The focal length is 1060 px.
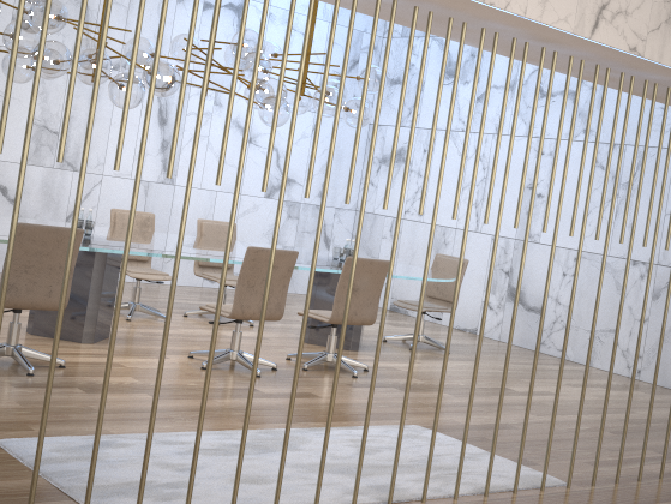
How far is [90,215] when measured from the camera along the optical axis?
8767 mm

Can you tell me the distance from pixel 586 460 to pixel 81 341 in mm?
3980

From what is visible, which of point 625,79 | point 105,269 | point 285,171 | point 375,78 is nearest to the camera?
point 285,171

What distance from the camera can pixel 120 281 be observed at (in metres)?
4.27

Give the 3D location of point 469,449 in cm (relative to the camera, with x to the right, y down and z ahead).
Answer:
(86, 126, 687)

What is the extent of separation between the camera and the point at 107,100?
12495 mm

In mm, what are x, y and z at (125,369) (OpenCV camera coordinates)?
(-1520, 843, 7777)

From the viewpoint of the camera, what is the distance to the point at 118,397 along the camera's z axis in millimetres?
6836

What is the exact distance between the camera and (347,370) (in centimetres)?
895

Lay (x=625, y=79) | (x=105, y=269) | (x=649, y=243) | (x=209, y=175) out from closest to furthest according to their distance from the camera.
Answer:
(x=625, y=79), (x=105, y=269), (x=649, y=243), (x=209, y=175)

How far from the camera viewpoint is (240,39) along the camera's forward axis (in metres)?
4.44

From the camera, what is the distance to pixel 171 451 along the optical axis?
569 centimetres

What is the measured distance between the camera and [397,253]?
1444 cm

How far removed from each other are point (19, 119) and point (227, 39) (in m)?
2.92

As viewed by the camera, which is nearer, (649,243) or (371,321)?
(371,321)

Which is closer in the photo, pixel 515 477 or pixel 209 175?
pixel 515 477

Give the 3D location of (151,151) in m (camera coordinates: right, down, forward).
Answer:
(-2.24, -1.23, 12.97)

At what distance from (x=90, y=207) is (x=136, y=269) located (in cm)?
261

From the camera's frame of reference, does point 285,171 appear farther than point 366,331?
No

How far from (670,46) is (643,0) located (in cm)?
36

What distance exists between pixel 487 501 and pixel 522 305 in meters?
7.10

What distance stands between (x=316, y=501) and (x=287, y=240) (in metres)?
9.50

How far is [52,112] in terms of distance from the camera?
1209cm
